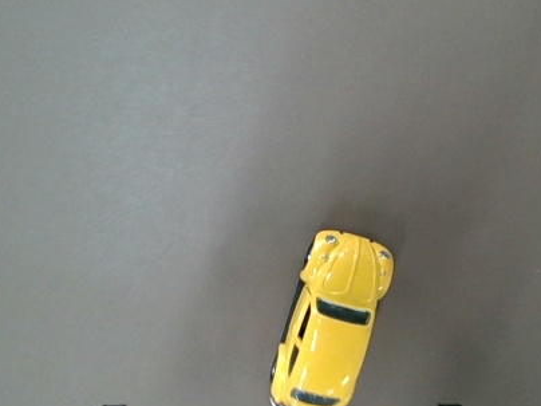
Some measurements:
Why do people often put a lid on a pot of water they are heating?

A lid keeps the heat in, so the water boils sooner.

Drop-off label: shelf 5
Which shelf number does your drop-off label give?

The drop-off label gives shelf 5.

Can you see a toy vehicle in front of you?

Yes, there is a toy vehicle in view.

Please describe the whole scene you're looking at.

A small yellow toy car, shaped like a rounded classic Beetle, sits on a plain grey surface. It is seen from above, with dark windows and its bonnet pointing towards the top of the view. The rest of the surface is mostly bare.

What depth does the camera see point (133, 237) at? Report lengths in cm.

29.5

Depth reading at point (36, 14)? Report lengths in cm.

28.3

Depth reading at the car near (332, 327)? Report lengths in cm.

26.9

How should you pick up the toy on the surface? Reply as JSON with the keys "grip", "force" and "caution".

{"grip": "close the fingers across the two long sides of the body", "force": "gentle but firm", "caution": "it may roll on its wheels if nudged"}

